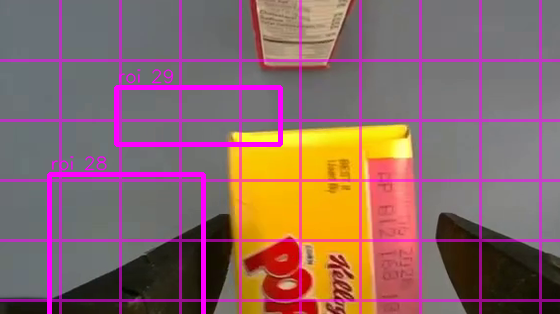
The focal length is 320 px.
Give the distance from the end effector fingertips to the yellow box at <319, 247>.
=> Approx. 1.5 in
